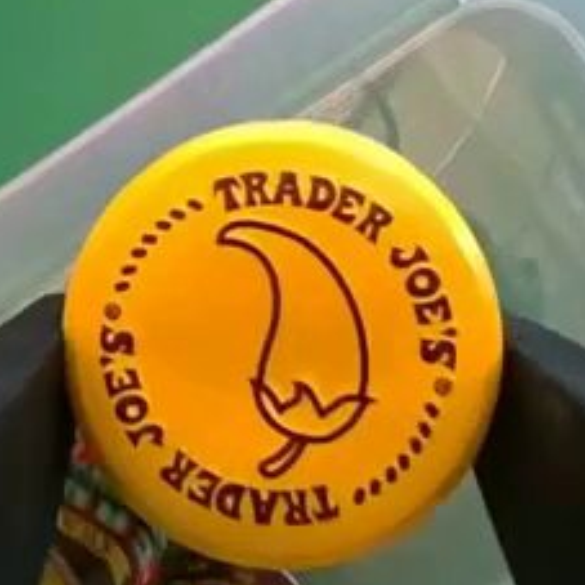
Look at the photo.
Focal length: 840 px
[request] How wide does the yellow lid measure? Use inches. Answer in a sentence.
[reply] The estimated width of the yellow lid is 1.8 inches.
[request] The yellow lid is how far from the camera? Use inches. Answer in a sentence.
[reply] Measured from the camera, the yellow lid is 3.5 inches away.
